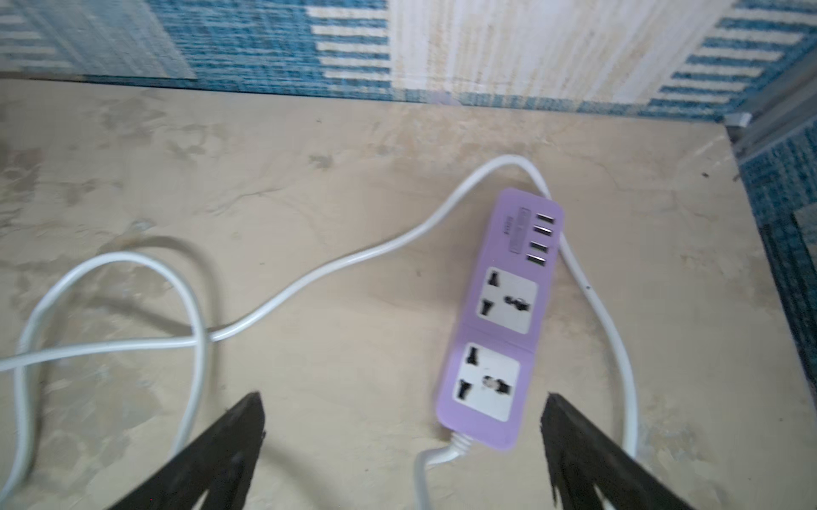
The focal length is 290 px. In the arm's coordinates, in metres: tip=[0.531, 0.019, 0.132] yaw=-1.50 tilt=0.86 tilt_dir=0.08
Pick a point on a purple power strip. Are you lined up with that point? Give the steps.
Purple power strip: pixel (489, 365)
Going straight down, the gripper lands at: (408, 397)
Gap right in the picture: about 0.050 m
Gap up in the picture: about 0.018 m
Picture right, in the arm's axes = (cos(yaw), sin(yaw)) = (cos(-1.50), sin(-1.50)) = (0.071, -0.997)
Picture up, in the arm's axes = (-sin(yaw), cos(yaw)) = (0.997, 0.071)
Move = gap right * picture right + gap up * picture up = 0.050 * (0.071, -0.997) + 0.018 * (0.997, 0.071) = (0.021, -0.049) m
Goal = tip + move = (0.531, 0.019) + (0.021, -0.049) = (0.552, -0.030) m
Length of the move = sqrt(0.021^2 + (-0.049)^2) = 0.053 m
Lined up (within 0.02 m)? 0.053 >= 0.02, so no
